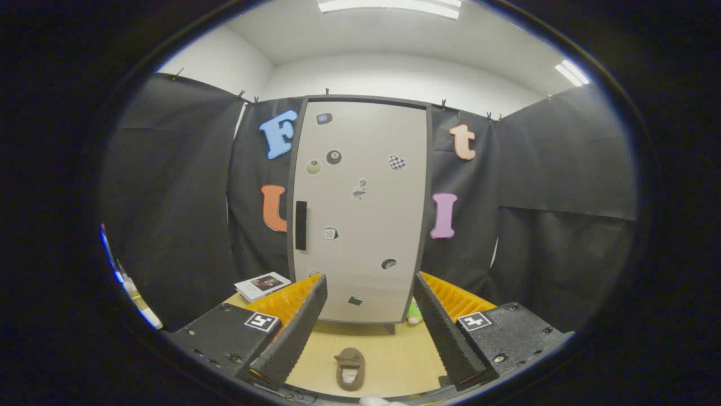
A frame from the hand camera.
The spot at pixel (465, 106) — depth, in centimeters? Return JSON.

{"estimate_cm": 101.7}

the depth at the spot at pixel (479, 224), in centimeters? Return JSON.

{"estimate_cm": 102.9}

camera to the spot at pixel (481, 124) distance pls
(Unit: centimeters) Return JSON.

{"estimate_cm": 100.6}

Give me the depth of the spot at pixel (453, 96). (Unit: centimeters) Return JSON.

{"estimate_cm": 102.7}

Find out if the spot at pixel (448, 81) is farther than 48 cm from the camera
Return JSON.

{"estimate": true}

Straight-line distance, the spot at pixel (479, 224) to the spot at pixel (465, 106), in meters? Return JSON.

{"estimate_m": 1.007}

